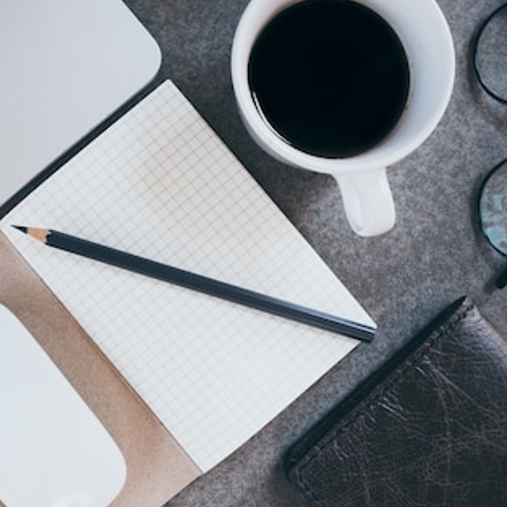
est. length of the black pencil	16.7cm.
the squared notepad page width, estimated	10.2cm.
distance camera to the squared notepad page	60.0cm.
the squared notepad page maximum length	14.7cm.
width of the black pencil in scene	0.7cm.
